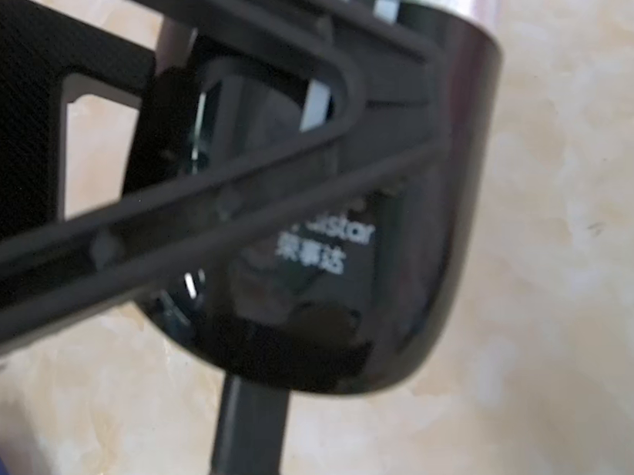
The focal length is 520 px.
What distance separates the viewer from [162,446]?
8.36 inches

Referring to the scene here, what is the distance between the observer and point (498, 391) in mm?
211

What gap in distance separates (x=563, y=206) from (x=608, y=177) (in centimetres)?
2.3

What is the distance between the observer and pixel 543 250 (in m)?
0.23

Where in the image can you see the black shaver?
(356, 279)

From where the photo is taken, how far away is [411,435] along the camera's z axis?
0.21 metres

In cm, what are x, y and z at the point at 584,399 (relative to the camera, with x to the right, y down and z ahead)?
(9.4, 5.3, 20.8)

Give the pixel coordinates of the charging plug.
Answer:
[248,427]

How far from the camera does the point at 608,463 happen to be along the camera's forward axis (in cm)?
20.0

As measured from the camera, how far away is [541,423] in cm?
20.6

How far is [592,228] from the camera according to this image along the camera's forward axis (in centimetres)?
23.3

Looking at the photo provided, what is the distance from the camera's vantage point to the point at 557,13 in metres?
0.28

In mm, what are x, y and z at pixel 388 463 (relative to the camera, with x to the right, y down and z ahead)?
(24, 77, 205)
